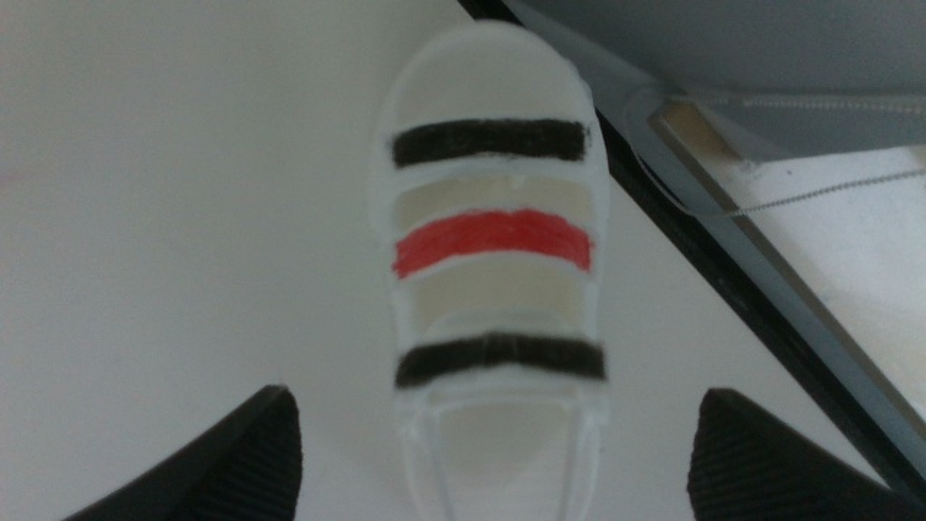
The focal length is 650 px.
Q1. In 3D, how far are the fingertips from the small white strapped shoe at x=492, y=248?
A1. 7.0 centimeters.

